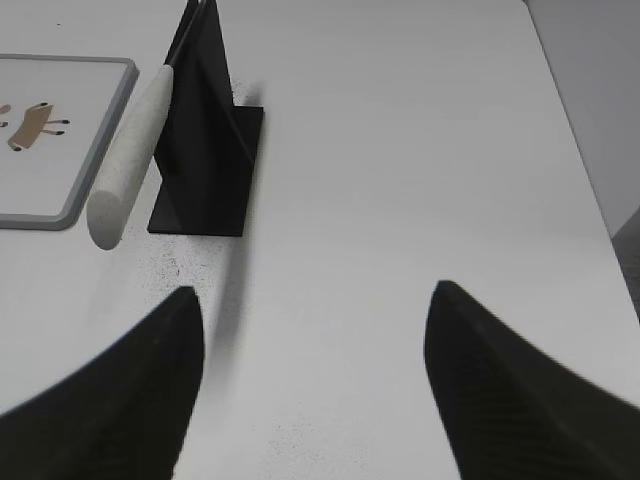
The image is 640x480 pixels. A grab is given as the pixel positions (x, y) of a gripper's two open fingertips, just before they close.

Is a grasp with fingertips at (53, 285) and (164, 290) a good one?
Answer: No

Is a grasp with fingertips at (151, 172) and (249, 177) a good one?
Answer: No

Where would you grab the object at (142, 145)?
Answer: [[106, 144], [201, 151]]

